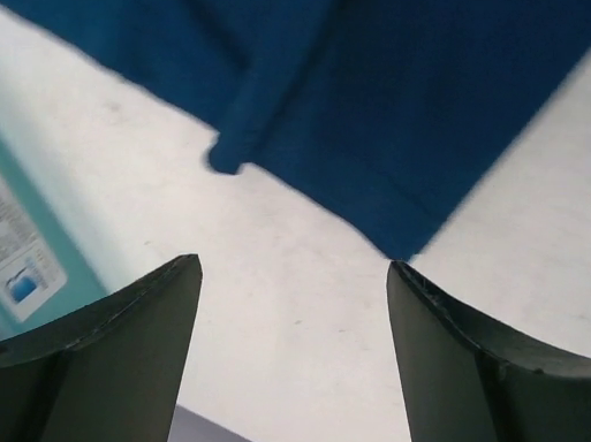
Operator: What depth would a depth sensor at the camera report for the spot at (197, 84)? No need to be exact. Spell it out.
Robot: Two hundred twenty-one millimetres.
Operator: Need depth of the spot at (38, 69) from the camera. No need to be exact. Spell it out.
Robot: Two hundred fifty-seven millimetres.
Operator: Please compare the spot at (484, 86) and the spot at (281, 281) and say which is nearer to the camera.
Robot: The spot at (484, 86).
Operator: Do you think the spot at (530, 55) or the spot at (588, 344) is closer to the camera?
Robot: The spot at (530, 55).
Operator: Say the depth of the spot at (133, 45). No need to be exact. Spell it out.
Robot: Two hundred twenty-one millimetres.
